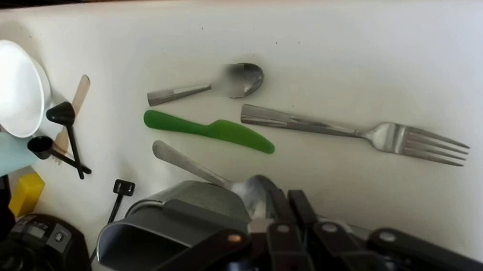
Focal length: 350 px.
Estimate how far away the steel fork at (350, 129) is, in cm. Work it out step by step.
True size ≈ 20.6 cm
Opposite edges: (241, 108), (468, 153)
Size in the image = √((468 - 241)² + (153 - 108)²) = 231 px
Distance from the camera = focal length · true size / size in the image = 350 · 20.6 / 231 = 31.2 cm
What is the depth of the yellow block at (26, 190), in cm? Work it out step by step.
True size ≈ 9.0 cm
Opposite edges: (15, 218), (35, 172)
Size in the image = √((35 - 15)² + (218 - 172)²) = 50 px
Distance from the camera = focal length · true size / size in the image = 350 · 9.0 / 50 = 63.0 cm
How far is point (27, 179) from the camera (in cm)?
57.9
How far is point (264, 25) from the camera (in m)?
0.339
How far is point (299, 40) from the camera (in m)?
0.326
